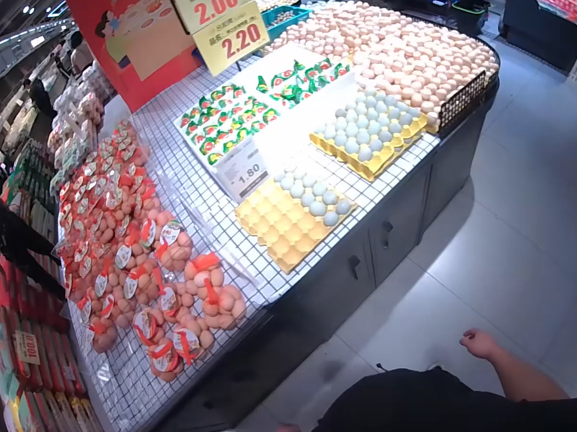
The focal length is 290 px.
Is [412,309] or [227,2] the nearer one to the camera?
[227,2]

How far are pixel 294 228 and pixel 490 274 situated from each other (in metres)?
1.371

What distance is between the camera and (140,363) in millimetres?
816

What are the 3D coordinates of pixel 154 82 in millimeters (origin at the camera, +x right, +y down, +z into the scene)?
(-986, -898, 1743)

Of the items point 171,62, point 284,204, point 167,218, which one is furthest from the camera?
point 171,62

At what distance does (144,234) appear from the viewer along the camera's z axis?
98.2cm

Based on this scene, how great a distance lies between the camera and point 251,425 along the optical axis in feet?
4.811

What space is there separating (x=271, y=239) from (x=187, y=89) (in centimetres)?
135.3

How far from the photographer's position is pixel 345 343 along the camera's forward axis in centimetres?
148.5

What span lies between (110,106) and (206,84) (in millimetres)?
1211

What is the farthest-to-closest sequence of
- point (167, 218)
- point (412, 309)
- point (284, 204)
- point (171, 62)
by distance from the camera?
point (171, 62), point (412, 309), point (167, 218), point (284, 204)

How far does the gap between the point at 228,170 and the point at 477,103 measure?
3.458 ft

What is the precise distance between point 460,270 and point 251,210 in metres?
1.313

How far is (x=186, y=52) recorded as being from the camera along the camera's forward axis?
1737mm

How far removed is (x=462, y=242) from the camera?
1.572 meters

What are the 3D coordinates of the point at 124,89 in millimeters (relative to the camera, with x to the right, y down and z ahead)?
(-1128, -796, 1577)

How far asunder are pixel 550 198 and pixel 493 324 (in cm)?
104.6

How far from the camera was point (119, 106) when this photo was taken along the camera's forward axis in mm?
2089

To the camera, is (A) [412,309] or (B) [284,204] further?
(A) [412,309]

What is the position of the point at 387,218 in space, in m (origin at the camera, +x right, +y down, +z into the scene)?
(0.350, 0.007, 1.000)

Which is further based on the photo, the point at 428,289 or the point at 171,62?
the point at 171,62

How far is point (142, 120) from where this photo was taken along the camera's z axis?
165.6 cm

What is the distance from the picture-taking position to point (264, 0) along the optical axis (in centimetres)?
216.3
